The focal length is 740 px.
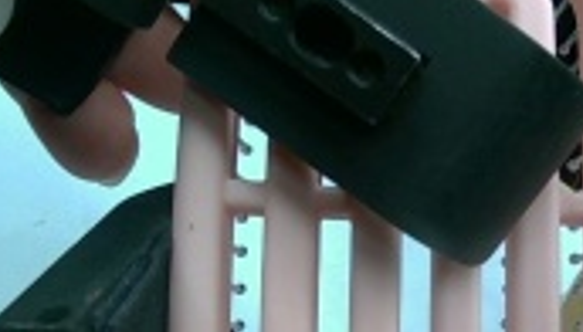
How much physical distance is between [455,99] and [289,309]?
2.7 cm

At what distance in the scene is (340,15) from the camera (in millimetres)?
70

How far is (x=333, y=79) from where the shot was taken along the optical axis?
72 mm

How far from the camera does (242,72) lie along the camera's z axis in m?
0.077

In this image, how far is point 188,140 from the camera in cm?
7.8

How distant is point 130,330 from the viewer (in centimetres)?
6.7

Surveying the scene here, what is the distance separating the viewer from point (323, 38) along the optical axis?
74 millimetres

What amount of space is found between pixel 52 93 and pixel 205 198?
0.061 meters

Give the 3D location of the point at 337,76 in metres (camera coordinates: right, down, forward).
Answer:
(0.005, -0.009, 0.072)

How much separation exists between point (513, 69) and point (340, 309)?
25.0cm

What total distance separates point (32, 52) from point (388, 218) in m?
0.074

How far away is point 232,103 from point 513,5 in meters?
0.034

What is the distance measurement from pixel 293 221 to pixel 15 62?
2.70 inches

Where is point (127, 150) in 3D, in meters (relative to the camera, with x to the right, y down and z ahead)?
(-0.030, -0.003, 0.149)

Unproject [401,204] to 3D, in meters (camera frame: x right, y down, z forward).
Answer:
(0.011, 0.004, 0.074)

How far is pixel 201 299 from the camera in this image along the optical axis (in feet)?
0.245

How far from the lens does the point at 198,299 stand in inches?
2.94

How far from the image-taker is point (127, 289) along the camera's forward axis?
0.068 m
